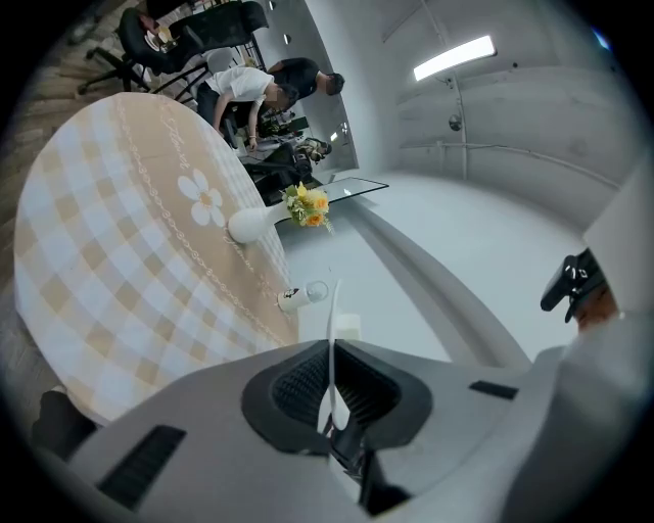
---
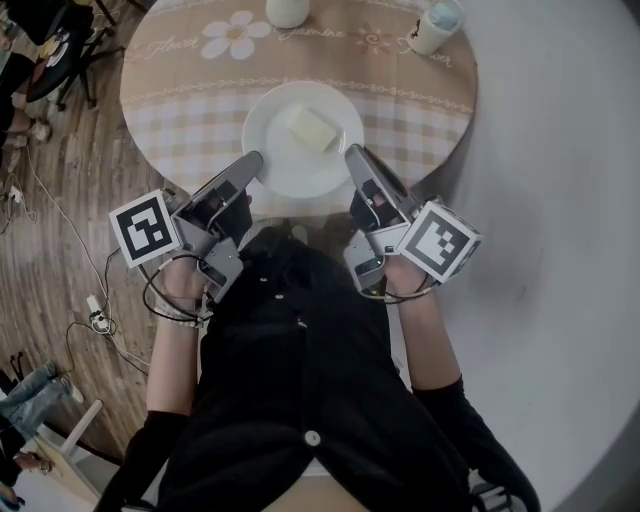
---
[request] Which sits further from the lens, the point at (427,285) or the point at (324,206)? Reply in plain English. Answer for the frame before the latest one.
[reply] In terms of distance to the camera, between the point at (324,206) and the point at (427,285) the larger belongs to the point at (427,285).
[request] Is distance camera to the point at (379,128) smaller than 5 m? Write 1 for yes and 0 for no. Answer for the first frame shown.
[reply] 1
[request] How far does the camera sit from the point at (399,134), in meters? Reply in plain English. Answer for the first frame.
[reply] The camera is separated from the point at (399,134) by 2.47 m.
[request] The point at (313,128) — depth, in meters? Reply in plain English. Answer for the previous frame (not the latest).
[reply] The distance from the camera to the point at (313,128) is 3.35 m.
